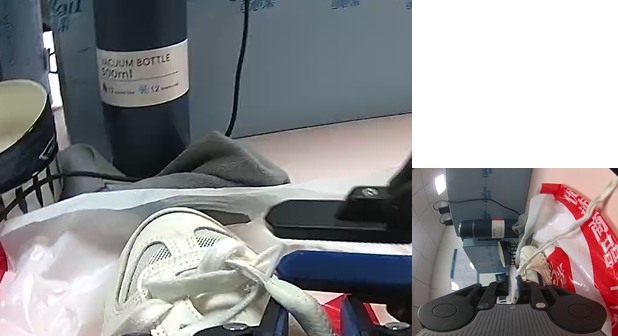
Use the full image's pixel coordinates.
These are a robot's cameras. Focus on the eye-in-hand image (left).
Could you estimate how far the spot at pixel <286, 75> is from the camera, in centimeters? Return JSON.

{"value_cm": 42}

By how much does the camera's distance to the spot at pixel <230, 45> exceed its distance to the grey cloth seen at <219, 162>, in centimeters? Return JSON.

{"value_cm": 9}

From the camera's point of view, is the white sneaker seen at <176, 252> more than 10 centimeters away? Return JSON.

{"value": true}

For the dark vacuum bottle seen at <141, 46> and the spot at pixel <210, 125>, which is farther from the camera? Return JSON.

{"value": "spot at pixel <210, 125>"}

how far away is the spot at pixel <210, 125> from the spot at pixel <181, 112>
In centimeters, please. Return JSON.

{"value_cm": 10}

